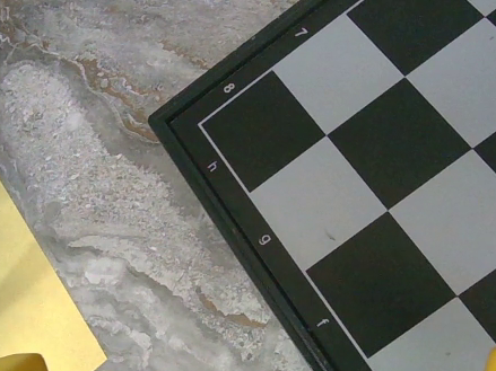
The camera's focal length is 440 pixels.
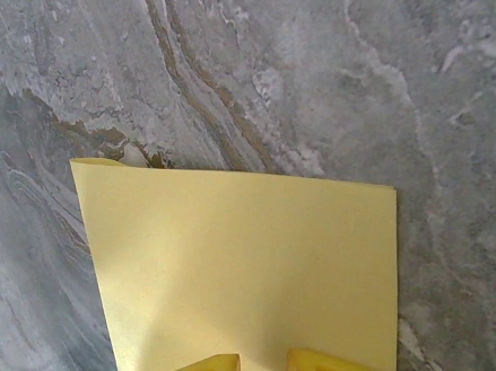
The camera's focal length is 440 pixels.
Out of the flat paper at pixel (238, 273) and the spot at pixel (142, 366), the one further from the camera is the spot at pixel (142, 366).
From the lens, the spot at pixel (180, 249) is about 107 millimeters away.
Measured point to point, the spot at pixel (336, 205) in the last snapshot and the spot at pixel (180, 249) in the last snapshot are 47 millimeters apart.
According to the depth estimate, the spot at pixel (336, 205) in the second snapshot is 74 millimeters from the camera.
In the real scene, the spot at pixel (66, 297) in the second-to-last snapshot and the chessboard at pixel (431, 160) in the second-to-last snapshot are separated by 198 millimeters, point to point.
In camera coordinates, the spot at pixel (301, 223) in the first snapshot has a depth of 175 millimeters.
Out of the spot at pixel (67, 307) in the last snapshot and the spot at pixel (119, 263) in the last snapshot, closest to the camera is the spot at pixel (119, 263) in the last snapshot.
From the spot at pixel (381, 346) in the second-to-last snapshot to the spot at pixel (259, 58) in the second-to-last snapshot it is 130 millimeters.
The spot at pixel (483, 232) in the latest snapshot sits 59 millimeters from the camera.
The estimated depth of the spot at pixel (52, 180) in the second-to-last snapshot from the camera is 262 millimeters.
